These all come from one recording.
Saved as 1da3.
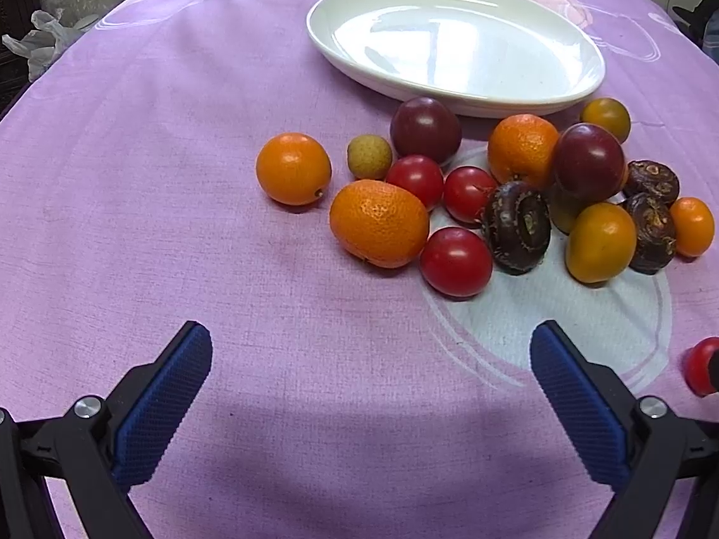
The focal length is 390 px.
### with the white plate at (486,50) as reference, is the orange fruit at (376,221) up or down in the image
down

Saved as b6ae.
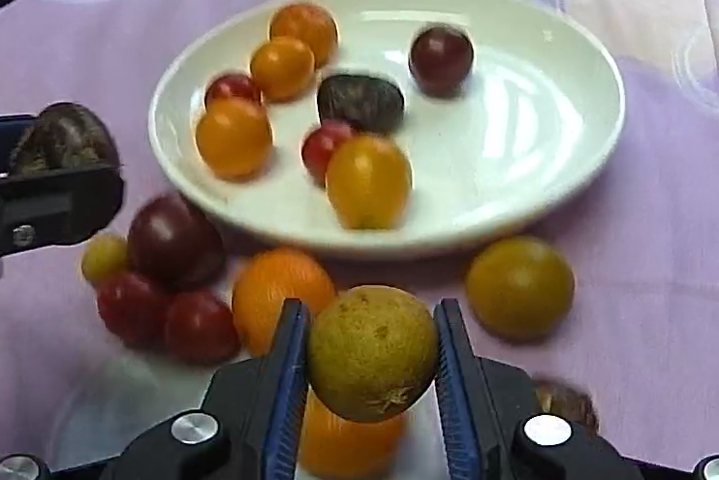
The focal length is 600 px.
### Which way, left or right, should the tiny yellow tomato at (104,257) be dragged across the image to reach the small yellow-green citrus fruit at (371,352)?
right

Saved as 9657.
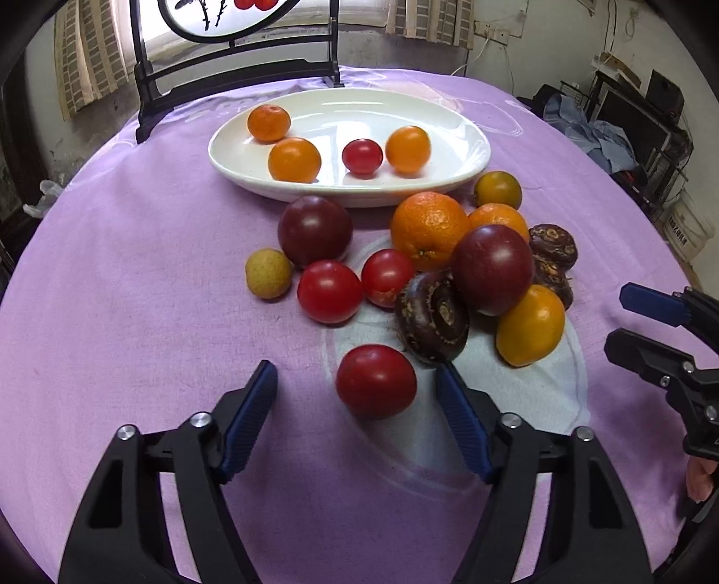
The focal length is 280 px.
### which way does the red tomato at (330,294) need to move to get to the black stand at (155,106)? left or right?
left

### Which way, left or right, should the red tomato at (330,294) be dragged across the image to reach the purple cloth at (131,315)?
left

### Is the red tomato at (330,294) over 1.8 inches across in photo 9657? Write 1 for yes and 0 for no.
0

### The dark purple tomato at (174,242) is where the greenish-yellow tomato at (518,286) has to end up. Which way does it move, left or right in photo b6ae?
left

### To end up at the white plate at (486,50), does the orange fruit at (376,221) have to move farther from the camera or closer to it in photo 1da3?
farther

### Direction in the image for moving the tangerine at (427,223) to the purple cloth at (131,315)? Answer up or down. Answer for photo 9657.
down

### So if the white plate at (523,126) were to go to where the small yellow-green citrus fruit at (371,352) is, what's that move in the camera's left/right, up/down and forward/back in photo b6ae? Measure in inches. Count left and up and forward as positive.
3.2, -2.1, -8.3

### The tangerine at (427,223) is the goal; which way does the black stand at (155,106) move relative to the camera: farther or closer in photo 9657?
closer

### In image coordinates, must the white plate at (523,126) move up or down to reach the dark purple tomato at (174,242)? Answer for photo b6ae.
down

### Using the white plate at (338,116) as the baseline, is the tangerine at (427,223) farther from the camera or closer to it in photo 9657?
closer

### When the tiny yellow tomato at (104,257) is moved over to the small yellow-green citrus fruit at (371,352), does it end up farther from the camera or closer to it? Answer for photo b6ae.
closer

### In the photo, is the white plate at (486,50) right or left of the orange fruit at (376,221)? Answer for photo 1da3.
right

